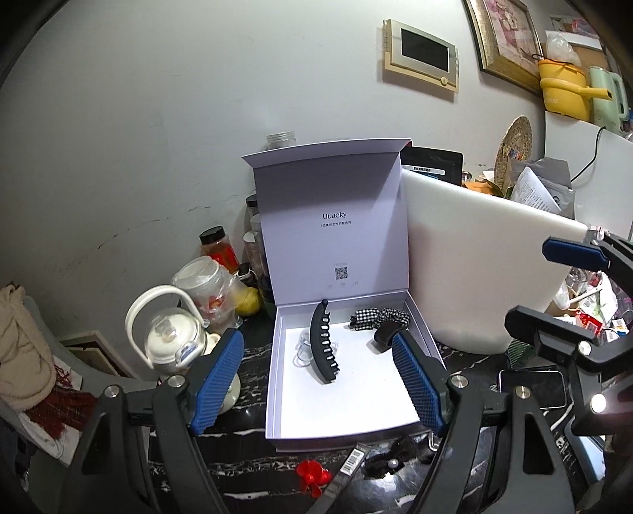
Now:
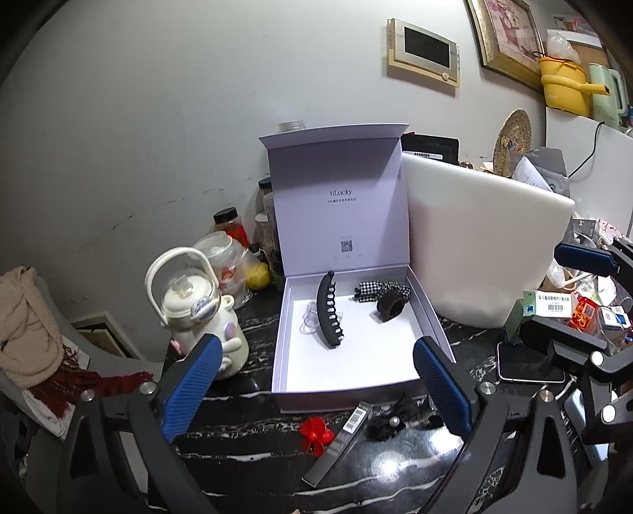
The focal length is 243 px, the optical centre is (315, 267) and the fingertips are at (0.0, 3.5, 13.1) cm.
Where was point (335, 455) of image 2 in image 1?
[333, 496]
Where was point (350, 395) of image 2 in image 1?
[347, 438]
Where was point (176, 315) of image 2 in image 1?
[160, 360]
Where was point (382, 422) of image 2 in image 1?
[380, 464]
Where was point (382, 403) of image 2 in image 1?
[380, 440]
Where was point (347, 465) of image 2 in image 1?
[346, 503]
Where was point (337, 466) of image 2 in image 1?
[335, 506]
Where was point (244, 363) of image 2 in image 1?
[236, 398]
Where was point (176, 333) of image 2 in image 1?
[162, 376]
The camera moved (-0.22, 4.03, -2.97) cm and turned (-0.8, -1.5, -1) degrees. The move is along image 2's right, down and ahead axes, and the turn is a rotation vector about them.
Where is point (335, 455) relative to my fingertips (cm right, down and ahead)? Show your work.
In image 1: (333, 496)
Lens distortion: too large to triangulate
Depth by eye ~ 20.3 cm
Right of the camera ~ 2.1 cm
Down from the camera ~ 20.2 cm
From the fingertips = (right, down, depth) - fingertips = (2.1, 20.2, 20.3) - (0.0, 3.5, 13.1) = (2.1, 16.7, 7.2) cm
Between the fingers? no
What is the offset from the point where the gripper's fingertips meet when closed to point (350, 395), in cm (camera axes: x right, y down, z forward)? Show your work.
In image 1: (347, 438)
Lens distortion: too large to triangulate
Depth by eye ~ 25.0 cm
Right of the camera ~ 4.0 cm
Down from the camera ~ 14.7 cm
From the fingertips = (right, down, depth) - fingertips = (4.0, 14.7, 25.0) - (0.0, 3.5, 13.1) = (4.0, 11.2, 11.9) cm
Between the fingers? no
